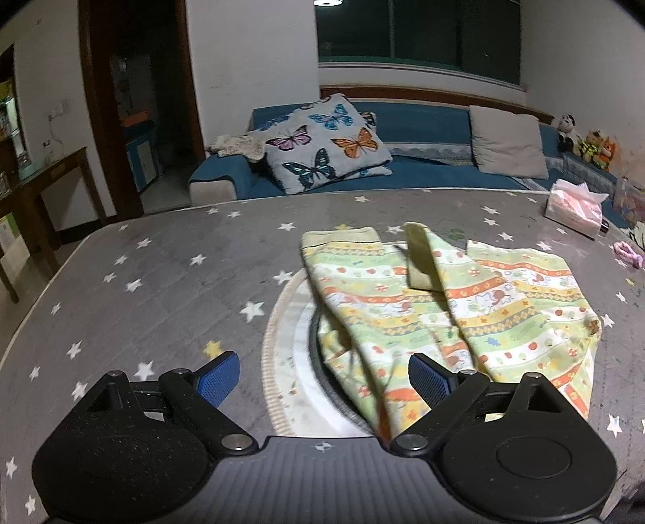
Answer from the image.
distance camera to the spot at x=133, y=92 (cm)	253
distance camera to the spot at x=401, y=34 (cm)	184
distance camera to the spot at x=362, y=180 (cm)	143
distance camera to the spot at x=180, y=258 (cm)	40
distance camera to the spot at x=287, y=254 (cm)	39
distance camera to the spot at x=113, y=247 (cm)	44
